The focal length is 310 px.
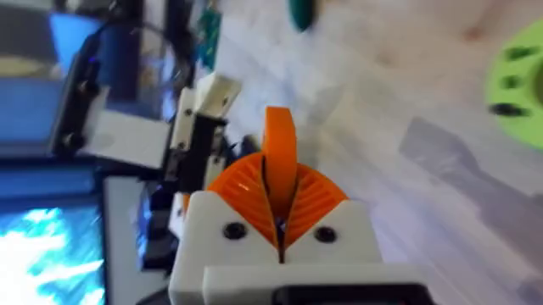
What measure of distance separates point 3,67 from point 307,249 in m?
3.34

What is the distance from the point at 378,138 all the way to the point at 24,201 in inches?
107.97

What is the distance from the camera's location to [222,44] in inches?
30.42

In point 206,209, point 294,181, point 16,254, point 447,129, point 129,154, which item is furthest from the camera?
point 16,254

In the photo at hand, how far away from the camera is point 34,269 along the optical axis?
2.28 m

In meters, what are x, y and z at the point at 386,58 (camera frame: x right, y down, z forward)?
(0.120, -0.097, 0.334)

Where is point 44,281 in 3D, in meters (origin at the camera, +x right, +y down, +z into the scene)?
(-1.714, 0.998, 2.301)

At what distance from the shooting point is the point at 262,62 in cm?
58.3

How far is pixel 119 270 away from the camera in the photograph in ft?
7.38

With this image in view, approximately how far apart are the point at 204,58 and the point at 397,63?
660 millimetres

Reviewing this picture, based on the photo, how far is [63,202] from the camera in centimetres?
234.4

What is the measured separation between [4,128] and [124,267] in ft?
4.69

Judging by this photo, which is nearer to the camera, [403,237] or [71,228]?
[403,237]

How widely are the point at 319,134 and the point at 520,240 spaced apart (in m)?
0.25

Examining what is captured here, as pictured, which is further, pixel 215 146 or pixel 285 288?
pixel 215 146

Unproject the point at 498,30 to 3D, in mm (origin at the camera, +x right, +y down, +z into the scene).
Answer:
(175, -92, 242)

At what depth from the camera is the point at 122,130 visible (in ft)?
1.20

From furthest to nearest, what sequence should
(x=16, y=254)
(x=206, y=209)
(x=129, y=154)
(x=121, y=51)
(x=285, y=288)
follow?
(x=16, y=254) > (x=121, y=51) > (x=129, y=154) > (x=206, y=209) > (x=285, y=288)

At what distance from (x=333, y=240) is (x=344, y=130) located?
0.900 ft

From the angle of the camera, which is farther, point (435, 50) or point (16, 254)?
point (16, 254)

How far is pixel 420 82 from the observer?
30.0 centimetres

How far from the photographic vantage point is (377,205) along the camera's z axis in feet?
1.13

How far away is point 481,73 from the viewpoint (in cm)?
25.2
